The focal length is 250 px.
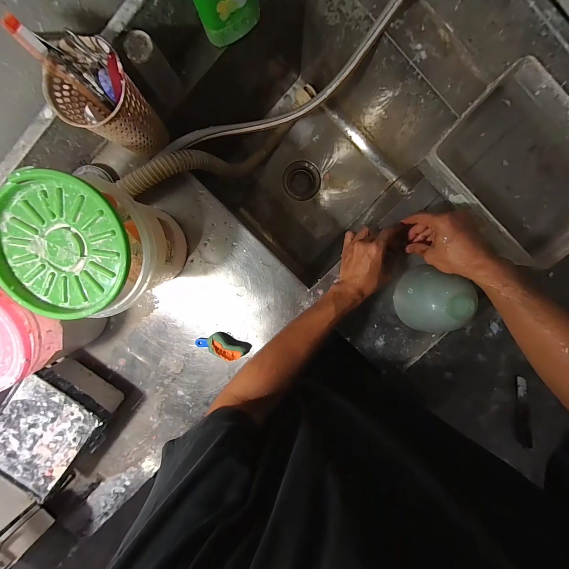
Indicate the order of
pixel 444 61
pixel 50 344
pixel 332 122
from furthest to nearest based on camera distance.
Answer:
pixel 332 122 > pixel 444 61 > pixel 50 344

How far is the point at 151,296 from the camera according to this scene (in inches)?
19.17

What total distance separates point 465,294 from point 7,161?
0.703 metres

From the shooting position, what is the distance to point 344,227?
0.743 meters

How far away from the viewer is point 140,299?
482mm

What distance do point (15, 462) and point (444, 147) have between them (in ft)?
2.948

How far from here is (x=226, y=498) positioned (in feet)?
0.732

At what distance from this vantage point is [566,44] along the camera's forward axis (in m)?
0.332

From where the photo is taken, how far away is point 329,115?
70.1 cm

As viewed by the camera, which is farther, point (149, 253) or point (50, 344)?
point (50, 344)

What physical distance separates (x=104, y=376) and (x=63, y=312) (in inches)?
9.84

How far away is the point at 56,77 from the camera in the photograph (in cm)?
31.1

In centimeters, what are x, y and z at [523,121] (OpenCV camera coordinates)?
(39.2, -26.9, 41.0)

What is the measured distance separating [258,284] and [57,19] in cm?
43.3

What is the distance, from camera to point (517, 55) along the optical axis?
0.375 metres

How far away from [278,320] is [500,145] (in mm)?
485

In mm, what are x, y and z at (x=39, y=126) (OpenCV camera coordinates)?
(-346, -223, 352)

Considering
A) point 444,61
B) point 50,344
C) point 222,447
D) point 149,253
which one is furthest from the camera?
point 444,61

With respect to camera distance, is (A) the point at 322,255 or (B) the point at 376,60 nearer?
(B) the point at 376,60

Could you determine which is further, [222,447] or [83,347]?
[83,347]

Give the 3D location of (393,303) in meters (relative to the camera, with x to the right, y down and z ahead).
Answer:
(0.209, 0.036, 0.477)

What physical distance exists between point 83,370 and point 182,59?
58.8 centimetres

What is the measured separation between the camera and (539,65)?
36.2cm
